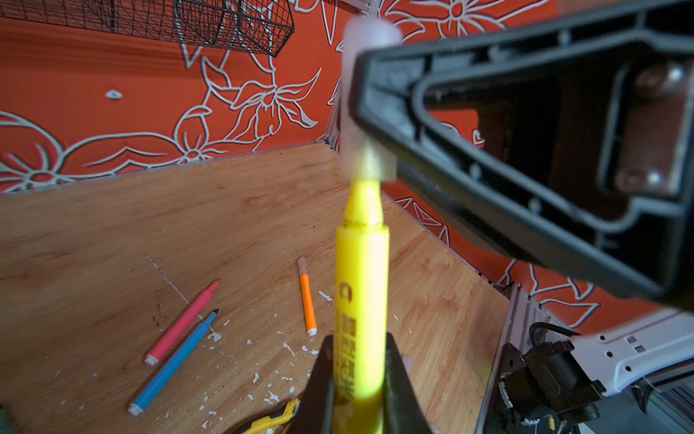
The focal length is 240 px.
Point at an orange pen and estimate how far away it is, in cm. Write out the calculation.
Pixel: (312, 329)
Edge pixels: (301, 257), (312, 335)
Size in pixels = √((312 − 301)² + (335 − 257)²) = 79 px
Real size ≈ 13.5 cm
Depth = focal length × real size / size in pixels = 240 × 13.5 / 79 = 41.0 cm
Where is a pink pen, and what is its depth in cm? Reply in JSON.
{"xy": [176, 330], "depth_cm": 31.8}
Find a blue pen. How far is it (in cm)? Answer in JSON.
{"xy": [172, 365], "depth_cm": 29.2}
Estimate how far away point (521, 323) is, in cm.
57.1
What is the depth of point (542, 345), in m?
0.368
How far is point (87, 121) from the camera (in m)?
0.415
